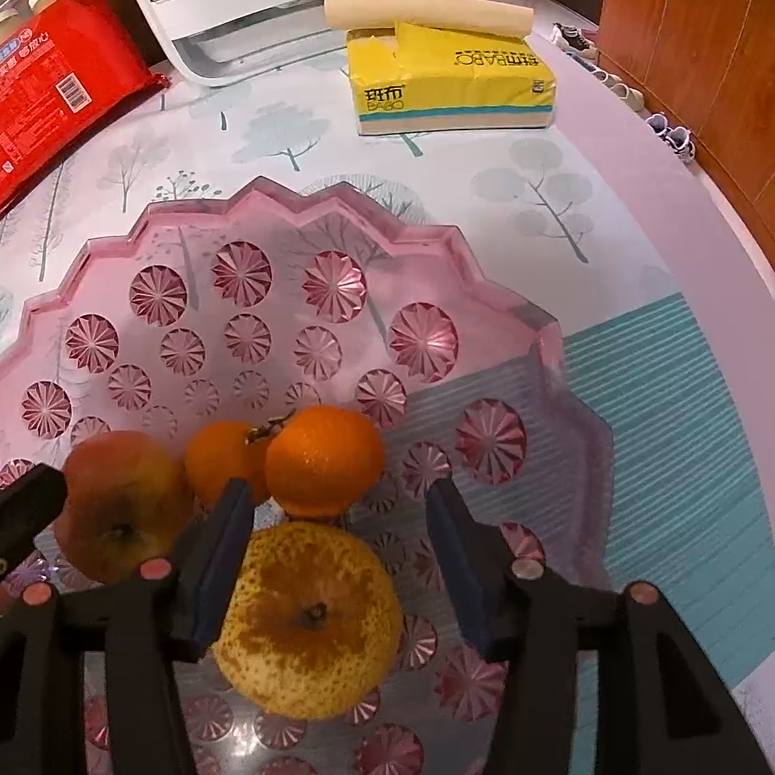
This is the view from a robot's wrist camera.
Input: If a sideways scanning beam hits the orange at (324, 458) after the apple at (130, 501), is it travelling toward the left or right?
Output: right
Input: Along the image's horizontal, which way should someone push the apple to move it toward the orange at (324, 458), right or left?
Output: right
